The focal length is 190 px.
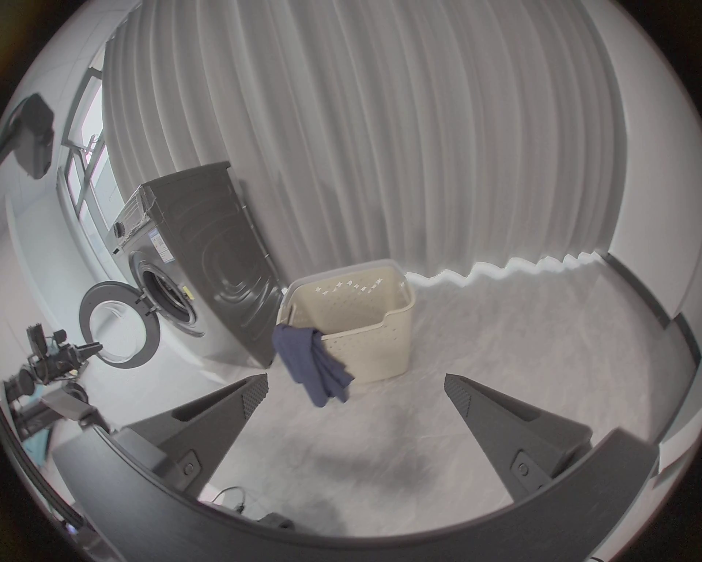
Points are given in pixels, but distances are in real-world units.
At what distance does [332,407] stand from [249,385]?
649 mm

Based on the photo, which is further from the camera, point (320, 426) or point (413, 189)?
point (413, 189)

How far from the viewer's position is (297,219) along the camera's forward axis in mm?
872

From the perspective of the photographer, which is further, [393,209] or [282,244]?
[282,244]

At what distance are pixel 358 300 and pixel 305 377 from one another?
13.28 inches

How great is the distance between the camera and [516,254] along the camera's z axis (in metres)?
0.879

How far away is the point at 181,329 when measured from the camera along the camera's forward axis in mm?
714

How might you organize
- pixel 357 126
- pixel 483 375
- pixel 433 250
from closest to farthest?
1. pixel 483 375
2. pixel 357 126
3. pixel 433 250

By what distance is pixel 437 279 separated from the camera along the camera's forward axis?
1.021m

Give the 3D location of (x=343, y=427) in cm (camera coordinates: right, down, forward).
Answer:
(-2.4, 48.5, 52.9)

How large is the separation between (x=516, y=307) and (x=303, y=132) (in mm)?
1261

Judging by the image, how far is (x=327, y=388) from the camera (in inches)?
21.27

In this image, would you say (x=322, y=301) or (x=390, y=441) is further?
(x=322, y=301)

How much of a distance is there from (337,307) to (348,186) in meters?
0.518

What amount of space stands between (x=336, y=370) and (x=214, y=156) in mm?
1113

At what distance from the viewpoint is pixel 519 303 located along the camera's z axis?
730 mm

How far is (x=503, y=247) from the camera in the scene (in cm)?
83.9

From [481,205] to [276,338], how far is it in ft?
3.170

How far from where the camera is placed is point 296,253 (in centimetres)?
106.7

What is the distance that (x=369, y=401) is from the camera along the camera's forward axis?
58.7 centimetres

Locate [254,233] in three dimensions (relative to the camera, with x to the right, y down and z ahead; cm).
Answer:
(-43.6, -21.1, 78.6)

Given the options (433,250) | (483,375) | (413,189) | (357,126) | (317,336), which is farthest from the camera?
(433,250)

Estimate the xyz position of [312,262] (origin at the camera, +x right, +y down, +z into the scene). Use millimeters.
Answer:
(-208, -99, 1013)
